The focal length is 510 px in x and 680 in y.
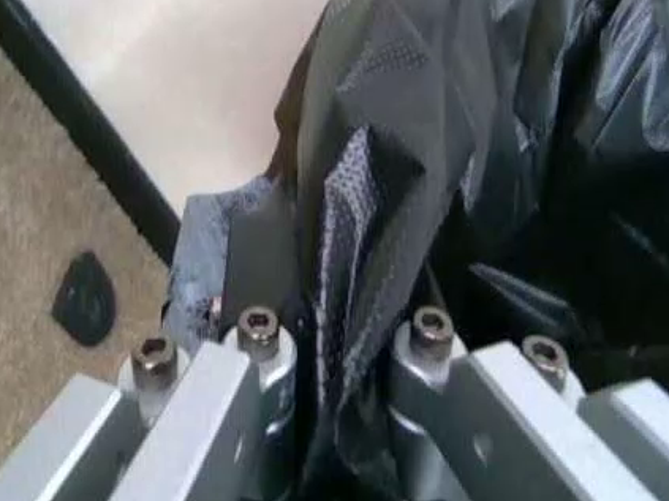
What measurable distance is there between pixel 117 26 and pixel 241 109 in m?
0.11

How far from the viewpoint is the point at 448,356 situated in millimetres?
96

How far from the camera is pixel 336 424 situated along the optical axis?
9.5 cm

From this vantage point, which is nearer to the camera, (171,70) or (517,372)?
(517,372)

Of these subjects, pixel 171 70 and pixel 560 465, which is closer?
pixel 560 465

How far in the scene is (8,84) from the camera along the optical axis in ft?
1.40

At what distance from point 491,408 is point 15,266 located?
0.45 meters

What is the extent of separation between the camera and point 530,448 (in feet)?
0.24

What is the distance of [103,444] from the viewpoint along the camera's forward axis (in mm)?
73

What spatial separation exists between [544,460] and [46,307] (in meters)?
0.46

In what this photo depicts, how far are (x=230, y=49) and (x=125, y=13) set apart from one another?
0.290 feet

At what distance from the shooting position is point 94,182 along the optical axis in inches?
19.19

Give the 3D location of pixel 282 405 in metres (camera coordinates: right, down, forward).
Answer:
(-0.010, 0.021, 0.093)

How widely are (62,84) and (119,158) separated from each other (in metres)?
0.07

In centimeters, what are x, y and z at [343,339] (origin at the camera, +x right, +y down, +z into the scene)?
(0.1, 1.2, 9.7)

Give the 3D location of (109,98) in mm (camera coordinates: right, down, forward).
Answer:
(-202, -102, 433)

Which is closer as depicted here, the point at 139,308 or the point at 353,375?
the point at 353,375

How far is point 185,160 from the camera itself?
455 millimetres

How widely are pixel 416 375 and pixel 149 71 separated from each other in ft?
1.23

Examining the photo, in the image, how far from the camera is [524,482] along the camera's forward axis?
0.07 metres

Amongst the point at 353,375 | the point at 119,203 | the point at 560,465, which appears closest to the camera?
the point at 560,465

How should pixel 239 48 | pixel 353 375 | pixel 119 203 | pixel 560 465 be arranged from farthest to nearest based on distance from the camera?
1. pixel 119 203
2. pixel 239 48
3. pixel 353 375
4. pixel 560 465

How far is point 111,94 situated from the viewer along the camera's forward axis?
42.9 cm
